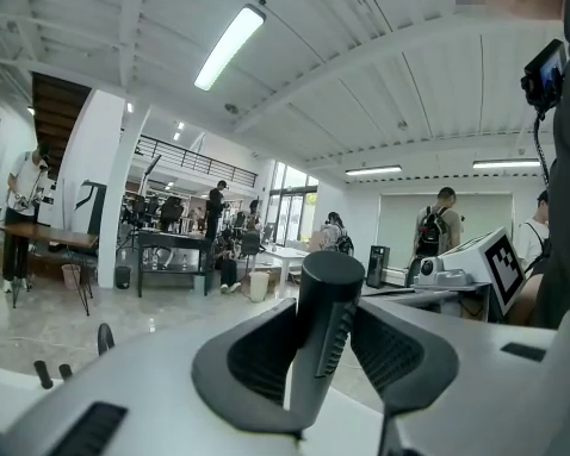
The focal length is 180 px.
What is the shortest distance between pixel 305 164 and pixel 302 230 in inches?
80.32

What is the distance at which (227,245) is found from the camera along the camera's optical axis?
3154 mm

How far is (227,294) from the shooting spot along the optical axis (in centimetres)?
292.3

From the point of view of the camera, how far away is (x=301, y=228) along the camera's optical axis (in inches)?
215.05

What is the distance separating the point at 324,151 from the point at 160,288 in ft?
12.641

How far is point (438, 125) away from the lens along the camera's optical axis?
66.33 inches

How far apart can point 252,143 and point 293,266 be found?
10.046 ft

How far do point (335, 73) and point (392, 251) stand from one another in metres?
4.497

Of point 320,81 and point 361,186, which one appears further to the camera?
point 361,186

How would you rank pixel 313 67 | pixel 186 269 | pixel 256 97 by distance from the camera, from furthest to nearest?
pixel 186 269, pixel 256 97, pixel 313 67

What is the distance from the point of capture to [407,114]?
1732mm

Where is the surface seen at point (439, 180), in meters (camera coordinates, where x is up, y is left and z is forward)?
(1.142, -3.751, 3.315)

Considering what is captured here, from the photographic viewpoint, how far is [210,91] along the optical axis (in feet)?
7.036

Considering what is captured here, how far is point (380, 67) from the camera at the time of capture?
1206 millimetres

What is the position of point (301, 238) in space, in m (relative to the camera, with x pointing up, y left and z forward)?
(-0.329, -0.478, 5.454)

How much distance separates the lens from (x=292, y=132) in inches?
118.19
